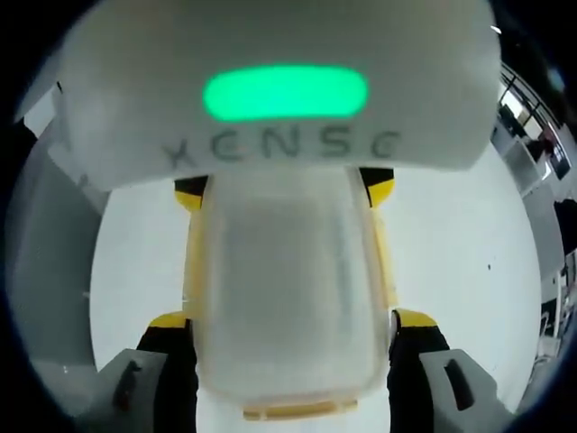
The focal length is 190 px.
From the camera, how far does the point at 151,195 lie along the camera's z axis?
18.9cm

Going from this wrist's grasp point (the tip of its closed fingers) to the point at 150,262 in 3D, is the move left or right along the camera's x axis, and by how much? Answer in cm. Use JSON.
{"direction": "left", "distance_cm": 16.0}

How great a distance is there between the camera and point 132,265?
0.153 metres

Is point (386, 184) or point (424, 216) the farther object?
point (424, 216)

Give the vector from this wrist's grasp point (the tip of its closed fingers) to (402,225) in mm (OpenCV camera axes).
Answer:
(121, -52, 73)

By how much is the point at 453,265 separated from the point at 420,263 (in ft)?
0.230

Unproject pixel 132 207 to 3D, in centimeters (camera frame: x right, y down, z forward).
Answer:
(-20.2, -1.8, 18.0)

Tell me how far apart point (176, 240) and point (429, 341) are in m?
0.218

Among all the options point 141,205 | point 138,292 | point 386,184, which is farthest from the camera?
point 141,205

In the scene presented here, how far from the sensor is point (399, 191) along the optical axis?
8.70 inches

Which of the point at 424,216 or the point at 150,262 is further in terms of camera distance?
the point at 424,216

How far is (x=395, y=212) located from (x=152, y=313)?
0.956 feet

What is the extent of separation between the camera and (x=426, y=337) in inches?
2.41

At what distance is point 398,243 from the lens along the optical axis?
0.191 meters

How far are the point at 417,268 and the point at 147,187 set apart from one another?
13.60 inches

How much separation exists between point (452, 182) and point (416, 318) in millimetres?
305

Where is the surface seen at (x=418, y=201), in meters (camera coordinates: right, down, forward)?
(0.173, -0.028, 0.219)

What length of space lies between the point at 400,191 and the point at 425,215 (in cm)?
4.7

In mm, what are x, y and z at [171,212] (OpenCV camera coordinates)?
(-133, -11, 182)

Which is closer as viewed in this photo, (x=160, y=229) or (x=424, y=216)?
(x=160, y=229)

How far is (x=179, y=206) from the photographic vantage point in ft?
0.611

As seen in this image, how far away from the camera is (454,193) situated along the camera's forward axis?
0.239 meters

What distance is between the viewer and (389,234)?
19.4cm

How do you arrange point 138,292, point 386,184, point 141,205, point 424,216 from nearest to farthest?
point 386,184 < point 138,292 < point 141,205 < point 424,216

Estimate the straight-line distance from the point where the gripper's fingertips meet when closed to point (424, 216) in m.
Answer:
0.193

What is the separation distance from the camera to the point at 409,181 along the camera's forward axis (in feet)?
0.758
